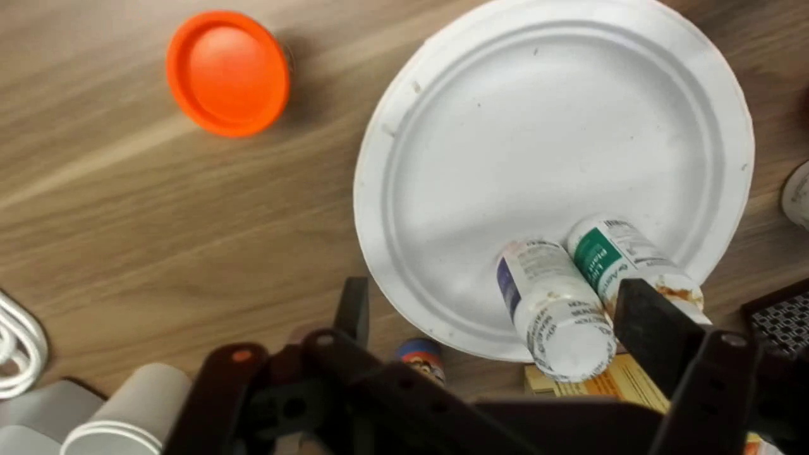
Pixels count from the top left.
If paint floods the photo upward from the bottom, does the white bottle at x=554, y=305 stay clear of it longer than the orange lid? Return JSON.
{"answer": "no"}
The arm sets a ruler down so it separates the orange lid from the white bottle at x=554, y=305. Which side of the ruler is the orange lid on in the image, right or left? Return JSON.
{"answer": "left"}
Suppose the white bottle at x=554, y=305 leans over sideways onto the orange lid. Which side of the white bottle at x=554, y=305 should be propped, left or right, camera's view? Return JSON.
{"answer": "left"}
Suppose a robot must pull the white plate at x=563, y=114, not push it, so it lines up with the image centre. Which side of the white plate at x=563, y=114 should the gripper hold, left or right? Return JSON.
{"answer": "left"}
